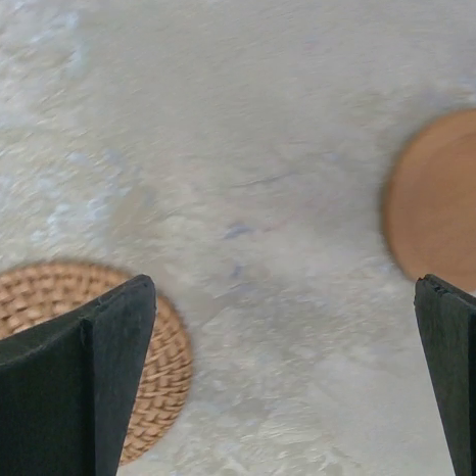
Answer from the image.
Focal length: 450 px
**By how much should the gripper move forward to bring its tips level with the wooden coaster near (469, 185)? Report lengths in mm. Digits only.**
68

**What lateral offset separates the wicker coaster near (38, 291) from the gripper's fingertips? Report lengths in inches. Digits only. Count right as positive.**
-3.8

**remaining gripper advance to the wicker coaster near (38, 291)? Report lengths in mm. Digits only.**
9

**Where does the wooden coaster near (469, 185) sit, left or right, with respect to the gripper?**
right

